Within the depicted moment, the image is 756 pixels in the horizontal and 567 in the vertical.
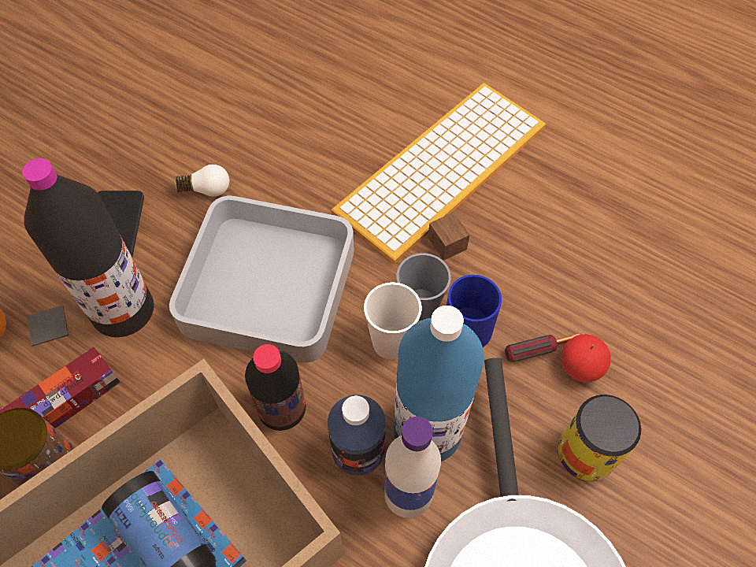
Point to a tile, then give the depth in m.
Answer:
(47, 325), 1.053 m

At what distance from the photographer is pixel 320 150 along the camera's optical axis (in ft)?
3.982

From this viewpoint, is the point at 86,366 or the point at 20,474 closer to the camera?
the point at 20,474

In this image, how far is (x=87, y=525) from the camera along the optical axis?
89.1 centimetres

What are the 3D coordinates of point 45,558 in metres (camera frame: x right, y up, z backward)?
(-0.381, -0.315, -0.873)

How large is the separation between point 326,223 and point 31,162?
16.34 inches

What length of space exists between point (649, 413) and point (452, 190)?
1.393 feet

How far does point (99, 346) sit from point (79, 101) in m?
0.460

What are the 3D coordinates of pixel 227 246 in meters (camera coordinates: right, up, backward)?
(-0.220, 0.055, -1.119)

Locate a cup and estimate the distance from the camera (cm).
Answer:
(425, 280), 106.6 cm

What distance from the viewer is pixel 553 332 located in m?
1.053

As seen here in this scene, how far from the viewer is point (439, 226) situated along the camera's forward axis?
1094 mm

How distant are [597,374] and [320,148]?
552 millimetres

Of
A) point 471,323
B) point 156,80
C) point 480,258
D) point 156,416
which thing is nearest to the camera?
point 156,416

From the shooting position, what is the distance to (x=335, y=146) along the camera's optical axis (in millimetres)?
1217

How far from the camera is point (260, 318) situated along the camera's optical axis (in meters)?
1.059

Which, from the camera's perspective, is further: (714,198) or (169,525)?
(714,198)

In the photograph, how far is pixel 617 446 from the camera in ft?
2.818

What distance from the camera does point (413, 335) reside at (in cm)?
76.5
